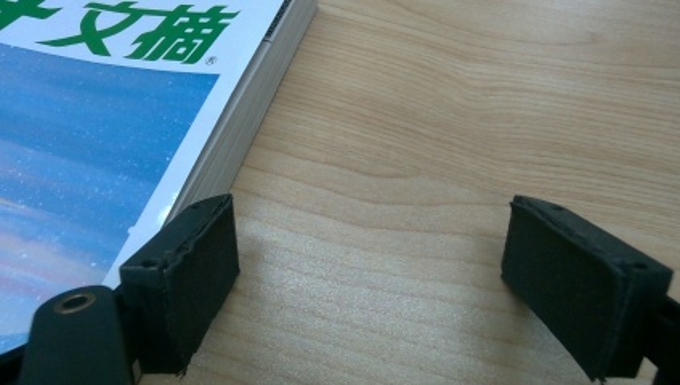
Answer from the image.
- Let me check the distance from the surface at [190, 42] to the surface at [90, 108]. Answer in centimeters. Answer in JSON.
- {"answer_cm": 3.8}
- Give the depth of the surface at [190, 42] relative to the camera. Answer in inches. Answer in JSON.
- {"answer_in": 4.6}
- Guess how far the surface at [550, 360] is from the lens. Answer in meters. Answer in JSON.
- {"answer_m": 0.091}
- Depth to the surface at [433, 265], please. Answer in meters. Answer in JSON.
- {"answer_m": 0.103}
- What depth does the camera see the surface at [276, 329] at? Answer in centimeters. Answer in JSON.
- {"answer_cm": 9.4}
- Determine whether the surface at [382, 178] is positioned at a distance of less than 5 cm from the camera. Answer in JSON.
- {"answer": false}
